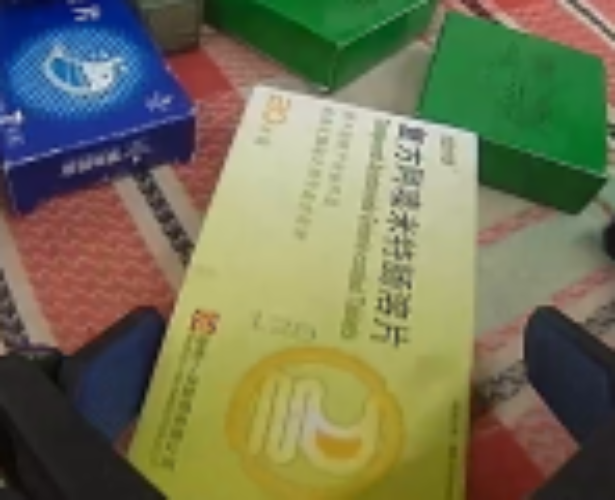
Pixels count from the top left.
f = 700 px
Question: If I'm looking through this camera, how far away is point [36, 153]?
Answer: approximately 0.169 metres

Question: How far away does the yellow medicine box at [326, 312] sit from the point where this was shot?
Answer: approximately 0.146 metres

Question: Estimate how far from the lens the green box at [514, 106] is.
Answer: approximately 0.203 metres

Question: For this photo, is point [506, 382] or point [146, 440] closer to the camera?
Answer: point [146, 440]

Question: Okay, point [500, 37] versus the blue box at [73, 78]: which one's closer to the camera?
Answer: the blue box at [73, 78]

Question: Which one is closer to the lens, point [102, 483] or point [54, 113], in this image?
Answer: point [102, 483]

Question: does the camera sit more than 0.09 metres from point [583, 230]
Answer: yes

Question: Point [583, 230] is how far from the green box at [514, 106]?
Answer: approximately 0.044 metres

